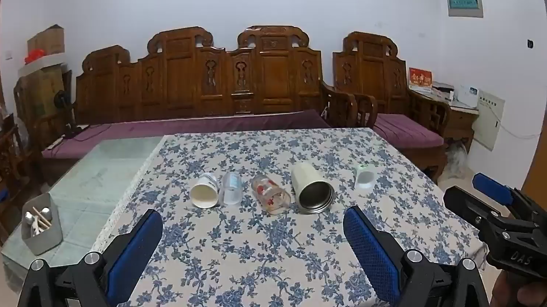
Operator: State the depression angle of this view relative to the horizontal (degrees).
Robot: 27
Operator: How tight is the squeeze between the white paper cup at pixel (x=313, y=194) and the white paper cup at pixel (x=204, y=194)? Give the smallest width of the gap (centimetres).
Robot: 18.0
